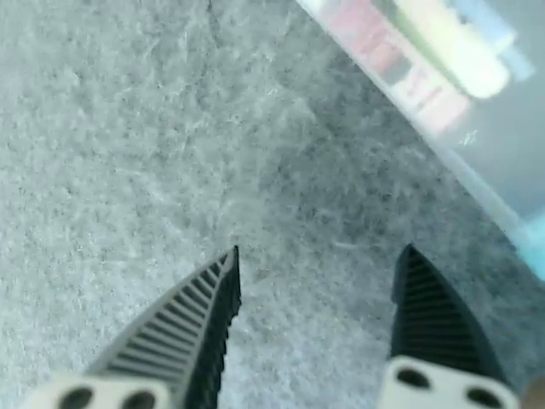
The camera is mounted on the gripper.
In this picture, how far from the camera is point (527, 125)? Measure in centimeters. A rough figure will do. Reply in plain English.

The camera is separated from point (527, 125) by 12 cm.

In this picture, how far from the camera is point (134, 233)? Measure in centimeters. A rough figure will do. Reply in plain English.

The camera is separated from point (134, 233) by 21 cm.

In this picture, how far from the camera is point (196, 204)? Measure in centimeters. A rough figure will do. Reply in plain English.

The camera is separated from point (196, 204) by 19 cm.

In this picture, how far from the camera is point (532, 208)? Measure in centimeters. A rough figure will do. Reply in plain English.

The camera is separated from point (532, 208) by 13 cm.

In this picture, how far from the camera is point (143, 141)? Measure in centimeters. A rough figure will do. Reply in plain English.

The camera is separated from point (143, 141) by 20 cm.

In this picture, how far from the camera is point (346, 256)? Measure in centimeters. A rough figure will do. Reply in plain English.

The camera is separated from point (346, 256) by 16 cm.

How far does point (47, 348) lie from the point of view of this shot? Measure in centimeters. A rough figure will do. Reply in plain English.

Point (47, 348) has a depth from the camera of 27 cm.

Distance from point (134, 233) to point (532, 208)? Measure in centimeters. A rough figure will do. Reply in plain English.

The vector from point (532, 208) to point (134, 233) has a length of 18 cm.

